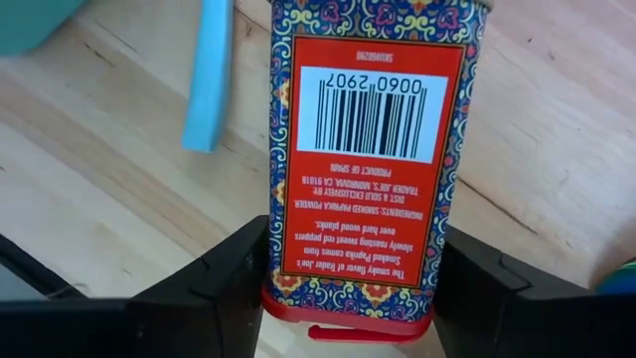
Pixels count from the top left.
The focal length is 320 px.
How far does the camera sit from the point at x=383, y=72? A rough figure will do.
~70 mm.
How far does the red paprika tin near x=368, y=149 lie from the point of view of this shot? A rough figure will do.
~75 mm.
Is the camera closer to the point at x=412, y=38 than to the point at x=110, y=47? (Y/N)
Y.
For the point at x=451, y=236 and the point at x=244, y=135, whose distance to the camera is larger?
The point at x=244, y=135.
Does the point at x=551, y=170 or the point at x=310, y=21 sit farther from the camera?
The point at x=551, y=170.
